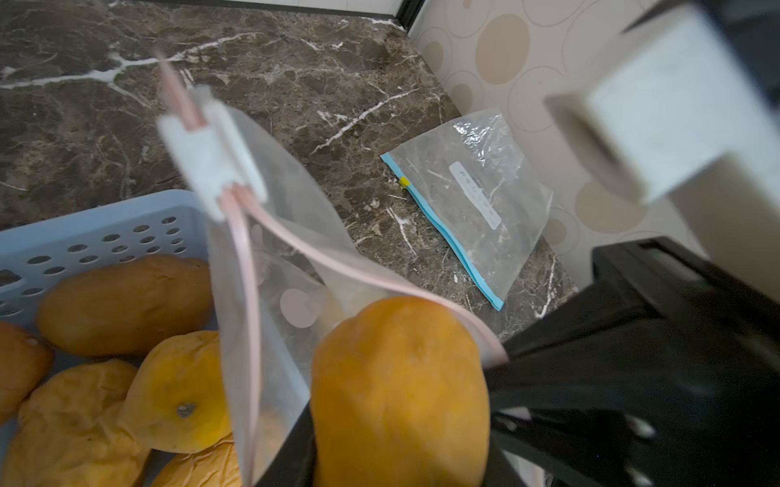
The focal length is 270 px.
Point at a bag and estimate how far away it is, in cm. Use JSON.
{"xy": [464, 171], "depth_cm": 47.4}
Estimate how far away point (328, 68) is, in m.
0.413
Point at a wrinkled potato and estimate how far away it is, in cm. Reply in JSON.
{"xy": [112, 310], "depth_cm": 16.1}
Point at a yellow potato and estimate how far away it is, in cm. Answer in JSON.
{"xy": [71, 447], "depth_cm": 14.0}
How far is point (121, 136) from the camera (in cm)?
24.9
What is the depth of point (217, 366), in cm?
15.3
